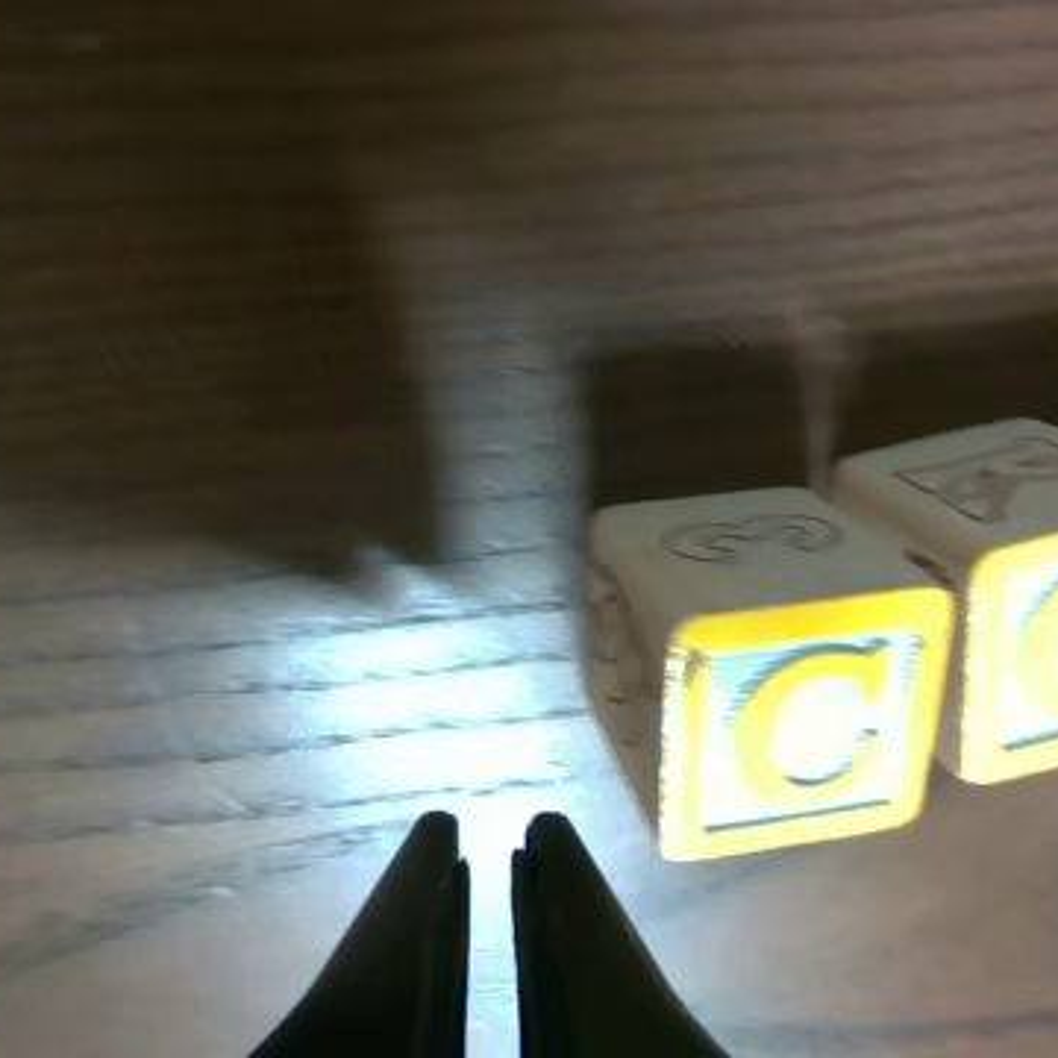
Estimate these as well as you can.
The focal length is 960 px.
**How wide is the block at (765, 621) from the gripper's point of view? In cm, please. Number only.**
4.2

